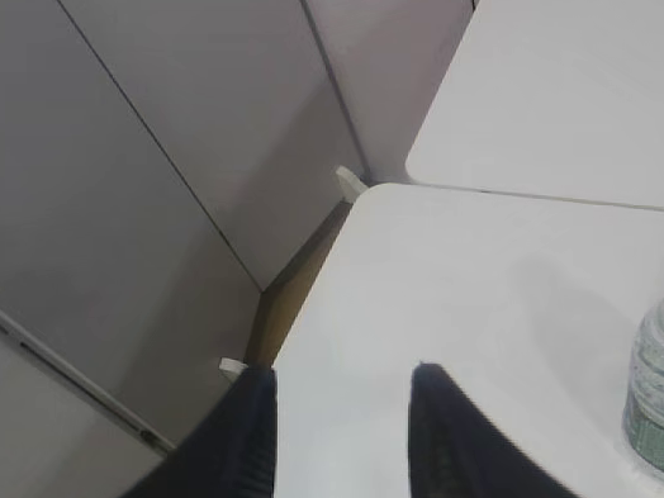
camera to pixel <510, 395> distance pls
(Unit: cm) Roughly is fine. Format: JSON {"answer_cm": 42}
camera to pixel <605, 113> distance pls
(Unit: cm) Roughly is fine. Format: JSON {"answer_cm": 56}
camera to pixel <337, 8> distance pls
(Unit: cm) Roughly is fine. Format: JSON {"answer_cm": 121}
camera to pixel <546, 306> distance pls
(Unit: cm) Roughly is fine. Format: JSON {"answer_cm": 45}
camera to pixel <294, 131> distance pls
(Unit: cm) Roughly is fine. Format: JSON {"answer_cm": 131}
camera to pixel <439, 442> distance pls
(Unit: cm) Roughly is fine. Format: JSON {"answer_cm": 9}
